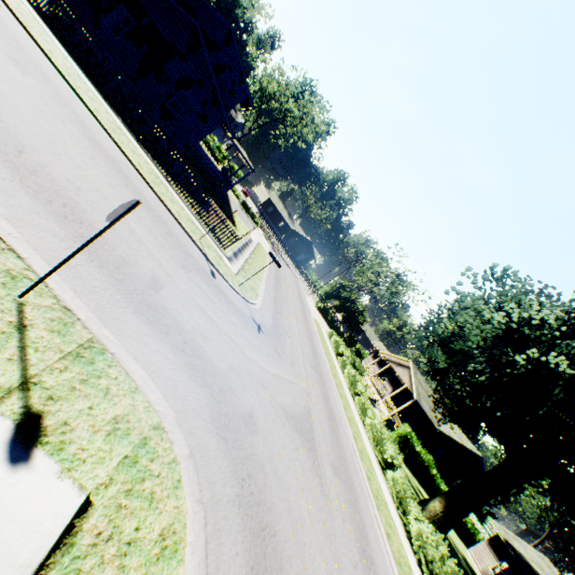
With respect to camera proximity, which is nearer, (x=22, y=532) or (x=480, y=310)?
(x=22, y=532)

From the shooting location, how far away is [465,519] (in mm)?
31434

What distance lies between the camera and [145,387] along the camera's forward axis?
546 cm

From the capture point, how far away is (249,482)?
21.6 feet

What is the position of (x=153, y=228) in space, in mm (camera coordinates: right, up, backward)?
(-4755, 2107, -10565)

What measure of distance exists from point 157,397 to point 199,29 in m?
22.4

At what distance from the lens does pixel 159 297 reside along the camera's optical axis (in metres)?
8.04

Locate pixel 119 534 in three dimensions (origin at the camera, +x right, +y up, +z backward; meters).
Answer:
(-2.04, -2.99, -3.66)

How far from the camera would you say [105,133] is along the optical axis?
12.3m

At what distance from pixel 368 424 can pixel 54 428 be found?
2127 centimetres

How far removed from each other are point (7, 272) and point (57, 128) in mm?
6840

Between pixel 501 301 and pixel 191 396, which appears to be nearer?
pixel 191 396

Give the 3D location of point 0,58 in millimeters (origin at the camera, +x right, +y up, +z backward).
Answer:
(-8179, 6531, -8420)

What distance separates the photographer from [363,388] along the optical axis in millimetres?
25523

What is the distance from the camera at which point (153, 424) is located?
16.8 ft

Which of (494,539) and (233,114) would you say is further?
(233,114)

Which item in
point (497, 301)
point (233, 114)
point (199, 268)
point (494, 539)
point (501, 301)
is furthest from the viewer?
point (233, 114)

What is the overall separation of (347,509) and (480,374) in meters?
12.5

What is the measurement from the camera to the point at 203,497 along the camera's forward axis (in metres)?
5.22

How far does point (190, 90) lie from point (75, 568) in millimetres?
24148

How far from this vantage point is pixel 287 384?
42.4ft

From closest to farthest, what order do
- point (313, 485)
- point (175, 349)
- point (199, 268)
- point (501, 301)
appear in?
point (175, 349)
point (313, 485)
point (199, 268)
point (501, 301)

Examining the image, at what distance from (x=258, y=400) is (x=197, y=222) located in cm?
1039
